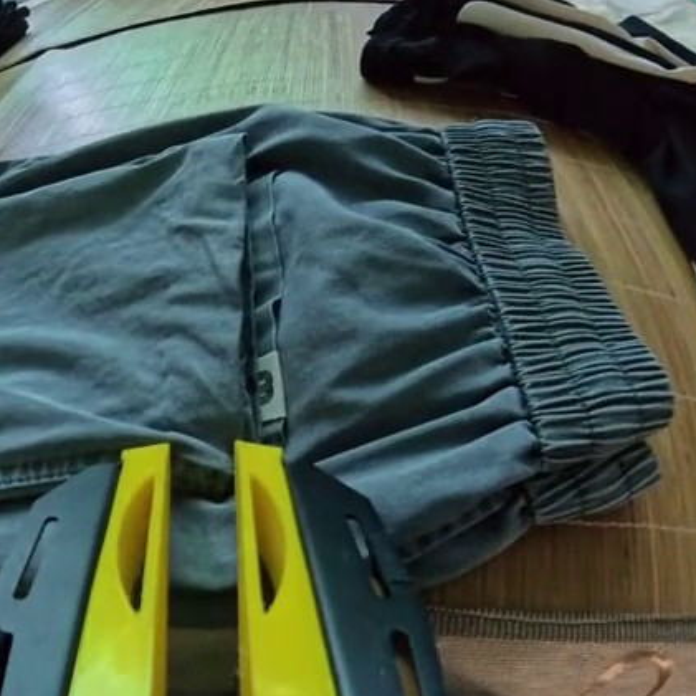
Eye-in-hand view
Question: Which sits closer to the camera, point (607, 348) or point (576, 270), in this frame? Answer in JSON.
Answer: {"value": "point (607, 348)"}

Question: Which sits closer to the camera, point (586, 516) or point (465, 648), in this frame? Answer in JSON.
Answer: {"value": "point (465, 648)"}

Question: Which sits closer to the camera, point (121, 645) or point (214, 374), in this frame? Answer in JSON.
Answer: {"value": "point (121, 645)"}

Question: the camera and point (539, 252) less than 540 millimetres apart? Answer in JSON.
Answer: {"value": true}

Question: Measure the straight-line distance from point (121, 645) to point (607, 348). (Unit: millimetres) Roughly is fine. Answer in JSON.
Answer: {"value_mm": 201}

